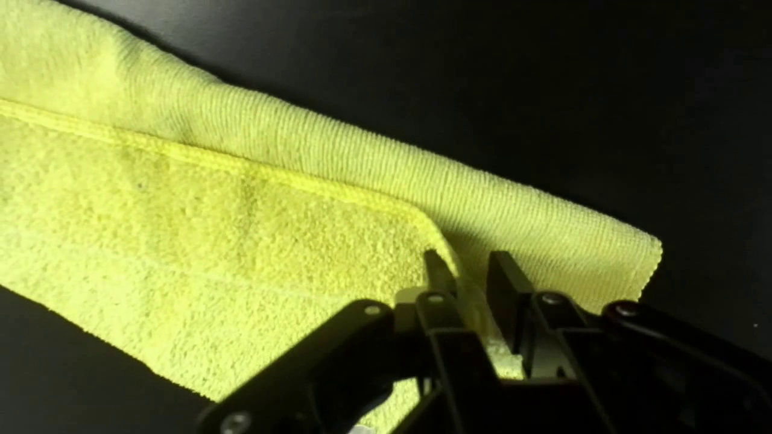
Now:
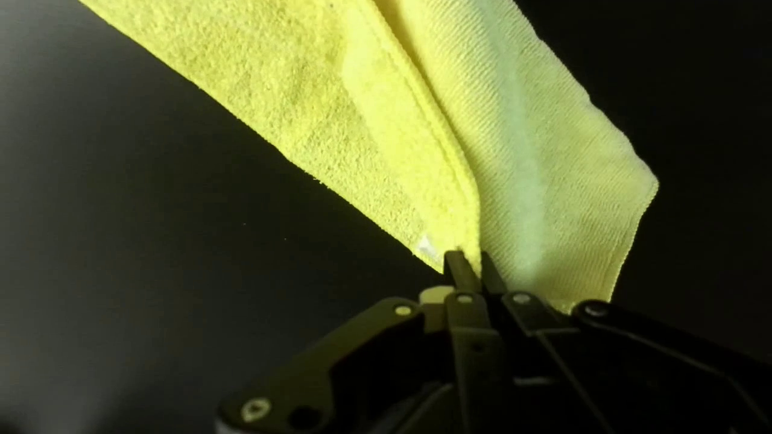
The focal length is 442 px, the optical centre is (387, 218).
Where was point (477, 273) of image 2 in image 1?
on the gripper
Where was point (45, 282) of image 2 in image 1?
out of view
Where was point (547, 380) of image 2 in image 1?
on the gripper
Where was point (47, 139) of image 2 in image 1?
out of view
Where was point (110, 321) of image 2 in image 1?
out of view
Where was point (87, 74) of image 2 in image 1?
out of view
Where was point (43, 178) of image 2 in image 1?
out of view
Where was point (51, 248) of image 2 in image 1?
out of view
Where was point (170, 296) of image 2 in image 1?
out of view
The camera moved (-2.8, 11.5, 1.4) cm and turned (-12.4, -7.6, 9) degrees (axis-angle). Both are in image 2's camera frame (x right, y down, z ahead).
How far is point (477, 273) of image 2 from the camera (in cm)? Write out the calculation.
Same point in image 1: it moves with the camera, so can't triangulate
Depth: about 15.6 cm
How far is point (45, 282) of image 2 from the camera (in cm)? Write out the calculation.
Same point in image 1: out of view, so can't triangulate
Depth: about 35.5 cm
